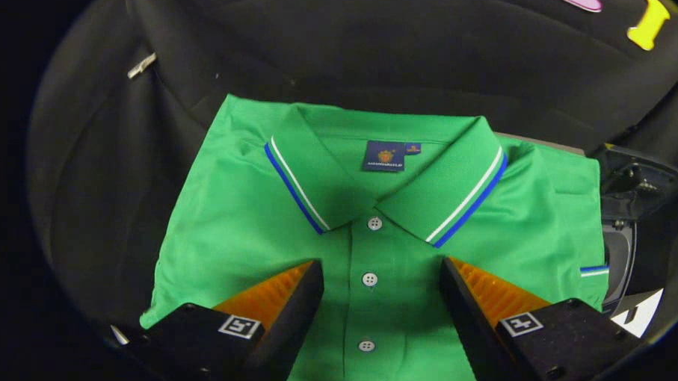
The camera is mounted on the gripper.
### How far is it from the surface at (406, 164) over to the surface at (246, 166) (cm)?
13.3

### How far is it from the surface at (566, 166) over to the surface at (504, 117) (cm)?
63.5

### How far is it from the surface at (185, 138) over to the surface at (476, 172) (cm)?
111.9

